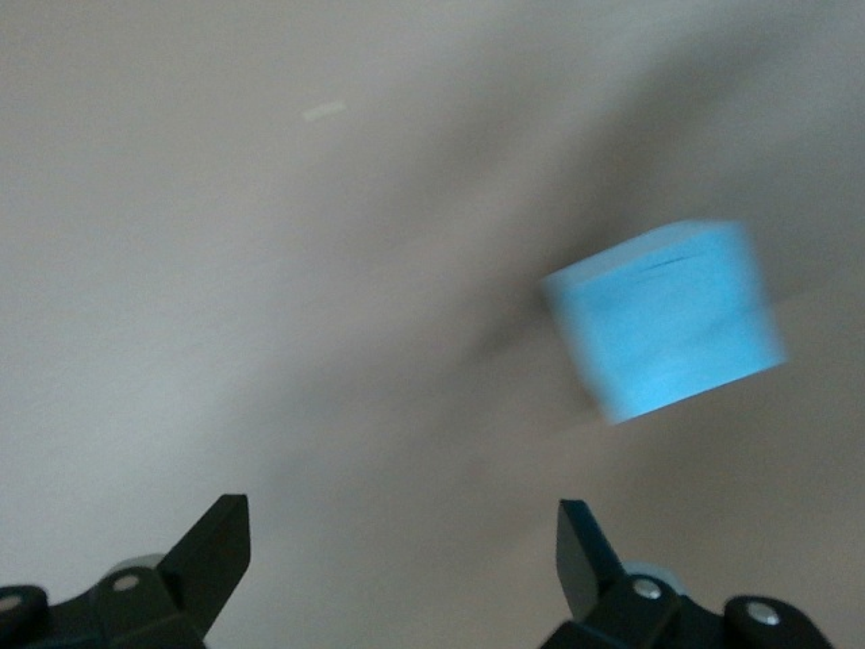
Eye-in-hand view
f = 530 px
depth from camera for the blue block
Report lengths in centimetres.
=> Estimated at 20.2 cm.
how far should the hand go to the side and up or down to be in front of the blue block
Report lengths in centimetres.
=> That's 9.9 cm right and 6.3 cm up.
